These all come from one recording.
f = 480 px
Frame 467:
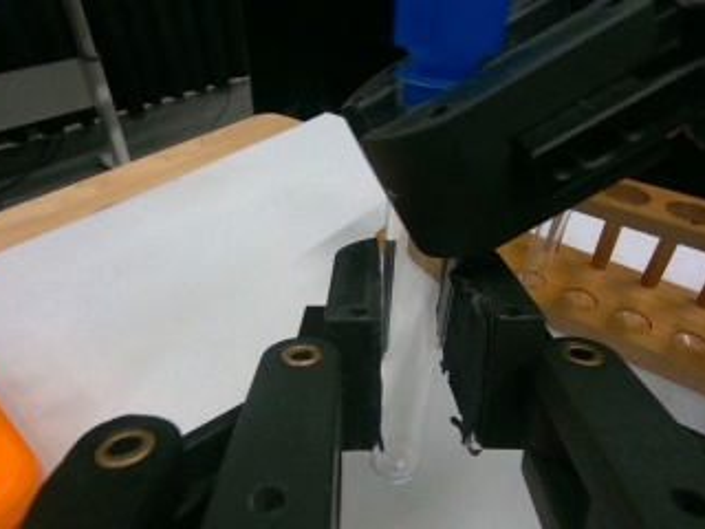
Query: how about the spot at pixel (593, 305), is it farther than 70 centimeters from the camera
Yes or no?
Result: no
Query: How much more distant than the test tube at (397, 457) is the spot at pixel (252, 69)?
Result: 131.9 centimeters
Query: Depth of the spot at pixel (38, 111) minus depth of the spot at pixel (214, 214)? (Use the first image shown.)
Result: 112.9 centimeters
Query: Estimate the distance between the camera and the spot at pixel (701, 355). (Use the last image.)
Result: 24.5 centimeters
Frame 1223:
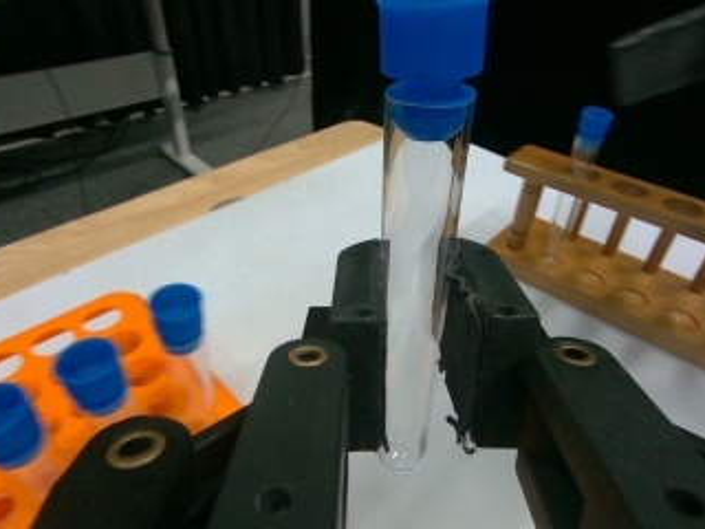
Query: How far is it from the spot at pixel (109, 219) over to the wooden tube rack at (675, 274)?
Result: 46.0 centimeters
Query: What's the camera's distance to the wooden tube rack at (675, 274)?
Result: 33.4 centimeters
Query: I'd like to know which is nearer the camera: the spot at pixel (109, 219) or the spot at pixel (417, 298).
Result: the spot at pixel (417, 298)
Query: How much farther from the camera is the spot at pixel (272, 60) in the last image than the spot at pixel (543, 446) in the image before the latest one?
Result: 232.8 centimeters
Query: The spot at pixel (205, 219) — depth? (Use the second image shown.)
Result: 39.9 centimeters
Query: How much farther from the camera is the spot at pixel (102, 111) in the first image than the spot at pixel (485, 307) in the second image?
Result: 149.3 centimeters
